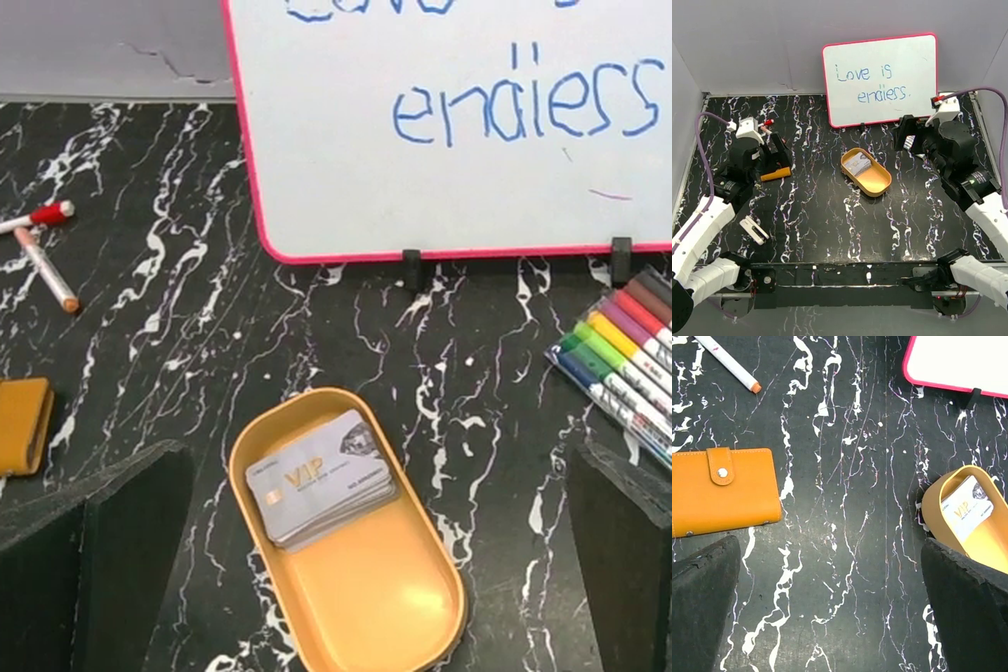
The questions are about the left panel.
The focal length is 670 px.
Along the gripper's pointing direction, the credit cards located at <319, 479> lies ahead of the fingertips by 5.8 inches.
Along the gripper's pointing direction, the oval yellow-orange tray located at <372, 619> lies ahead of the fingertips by 2.7 inches.
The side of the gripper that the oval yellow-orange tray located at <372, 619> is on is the left.
